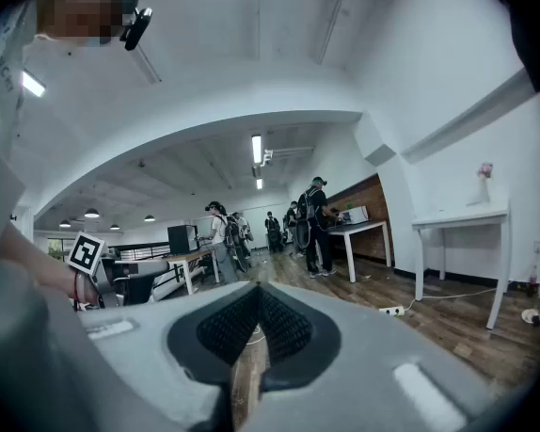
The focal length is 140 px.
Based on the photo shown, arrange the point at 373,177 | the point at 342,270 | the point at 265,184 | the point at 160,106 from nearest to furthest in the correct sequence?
the point at 160,106 < the point at 373,177 < the point at 342,270 < the point at 265,184

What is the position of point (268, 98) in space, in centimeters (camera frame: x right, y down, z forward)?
(0.3, -134.6, 133.4)

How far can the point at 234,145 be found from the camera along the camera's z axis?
351.8 centimetres

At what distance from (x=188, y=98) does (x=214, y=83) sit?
0.388 m

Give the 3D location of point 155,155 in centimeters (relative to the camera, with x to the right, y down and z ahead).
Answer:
(-296.1, -156.2, 284.9)

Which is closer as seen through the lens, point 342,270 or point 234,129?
point 234,129

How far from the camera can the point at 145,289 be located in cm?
19.9

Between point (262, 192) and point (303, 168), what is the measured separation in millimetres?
2290

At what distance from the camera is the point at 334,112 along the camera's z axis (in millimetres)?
1416

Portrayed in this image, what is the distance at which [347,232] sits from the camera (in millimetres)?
1788

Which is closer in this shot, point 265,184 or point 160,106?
point 160,106

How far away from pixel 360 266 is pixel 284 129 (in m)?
3.301

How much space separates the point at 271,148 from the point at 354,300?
393.4cm

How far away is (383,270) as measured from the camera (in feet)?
5.838

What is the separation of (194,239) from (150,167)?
2962 mm

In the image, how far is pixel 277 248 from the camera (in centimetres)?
564.7

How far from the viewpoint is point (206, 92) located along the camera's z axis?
1284mm

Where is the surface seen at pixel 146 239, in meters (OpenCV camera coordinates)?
(-5.738, 1.159, 5.220)

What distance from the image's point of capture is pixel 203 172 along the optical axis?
4.674 meters

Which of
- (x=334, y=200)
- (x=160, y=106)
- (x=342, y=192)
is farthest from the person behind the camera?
(x=334, y=200)

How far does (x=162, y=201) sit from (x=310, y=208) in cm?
656.7

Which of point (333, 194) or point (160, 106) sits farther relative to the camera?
point (333, 194)

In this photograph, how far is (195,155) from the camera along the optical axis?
353.7 centimetres
